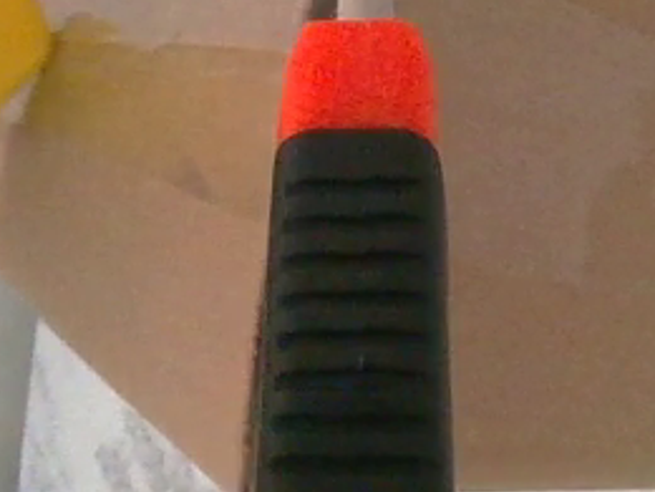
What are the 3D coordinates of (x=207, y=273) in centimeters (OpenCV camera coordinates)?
(-1.9, 0.4, 16.2)

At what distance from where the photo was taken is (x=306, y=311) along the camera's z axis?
0.073 metres

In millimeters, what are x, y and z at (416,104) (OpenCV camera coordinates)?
(7, -11, 79)

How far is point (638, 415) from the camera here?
193mm

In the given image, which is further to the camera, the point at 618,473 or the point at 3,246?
the point at 3,246

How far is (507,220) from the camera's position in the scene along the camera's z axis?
16.6cm

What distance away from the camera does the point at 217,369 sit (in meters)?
0.156

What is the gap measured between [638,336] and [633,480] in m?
0.030

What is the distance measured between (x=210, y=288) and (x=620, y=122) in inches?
3.07

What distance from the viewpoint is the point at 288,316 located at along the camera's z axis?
0.239 ft

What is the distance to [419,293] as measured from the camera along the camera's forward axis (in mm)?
73

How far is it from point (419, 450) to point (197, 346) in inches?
3.86

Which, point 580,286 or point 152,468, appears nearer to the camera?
point 580,286

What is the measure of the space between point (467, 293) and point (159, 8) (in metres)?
0.079

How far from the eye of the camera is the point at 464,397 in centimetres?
17.0

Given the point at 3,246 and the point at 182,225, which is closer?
the point at 182,225

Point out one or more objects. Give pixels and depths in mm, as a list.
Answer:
- knife (346, 372): 71 mm

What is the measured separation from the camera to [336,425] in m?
0.070
